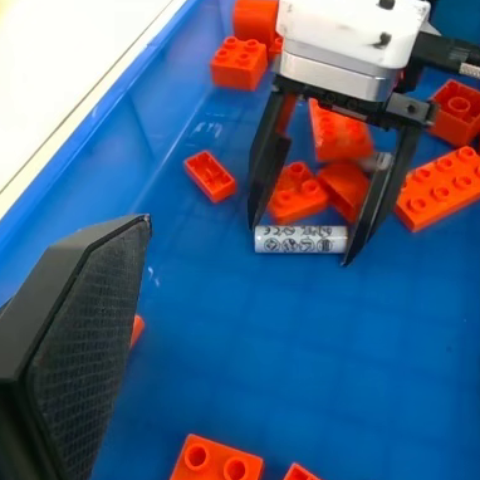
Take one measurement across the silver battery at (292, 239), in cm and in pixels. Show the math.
True size ≈ 4.5 cm
Edge pixels: (254, 239), (347, 239)
Size in the image = 347 - 254 = 93 px
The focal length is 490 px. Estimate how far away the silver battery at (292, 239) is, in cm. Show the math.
Depth = focal length · true size / size in the image = 490 · 4.5 / 93 = 23.7 cm
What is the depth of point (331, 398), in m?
0.200
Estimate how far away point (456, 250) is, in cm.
23.9
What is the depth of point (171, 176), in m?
0.281
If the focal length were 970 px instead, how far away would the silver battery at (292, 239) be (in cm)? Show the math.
Depth = focal length · true size / size in the image = 970 · 4.5 / 93 = 46.9 cm
